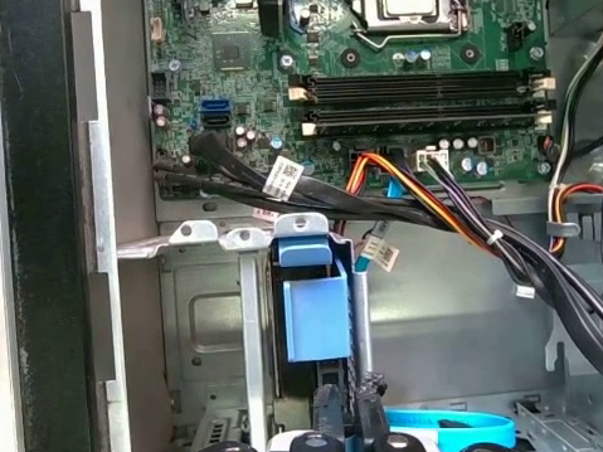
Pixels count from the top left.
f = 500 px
Estimate how far from the lens the disk at [315, 317] is. No need to be exact. Write numbers in words. Six inches
Depth to point [252, 364], please. No need to be exact. Write numbers in words. Seven inches
Tell me which of point [288, 422] and point [339, 149] is more distant from the lens. Point [339, 149]
depth from camera for point [295, 50]
No need to be exact. Write numbers in words. Twelve inches
the depth at point [174, 220]? No need to be exact. Write numbers in words. Twelve inches
Along the viewing direction, how far away is point [565, 25]? No need to be exact. Write numbers in words. Twelve inches
What's the depth of point [183, 442] in this frame? No need to be exact. Write numbers in words. Twelve inches
